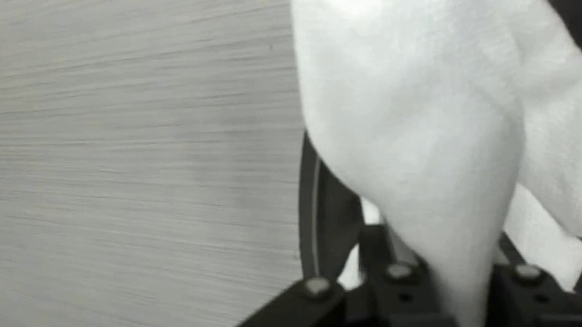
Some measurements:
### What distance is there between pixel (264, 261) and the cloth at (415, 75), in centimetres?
17.9 centimetres.

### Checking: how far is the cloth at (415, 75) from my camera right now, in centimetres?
12.4 centimetres.

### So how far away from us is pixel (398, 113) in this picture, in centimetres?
12.9 centimetres.

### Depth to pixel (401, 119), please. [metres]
0.129 metres.

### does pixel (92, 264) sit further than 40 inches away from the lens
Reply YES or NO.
NO.

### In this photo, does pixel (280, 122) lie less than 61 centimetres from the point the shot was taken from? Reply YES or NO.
YES.

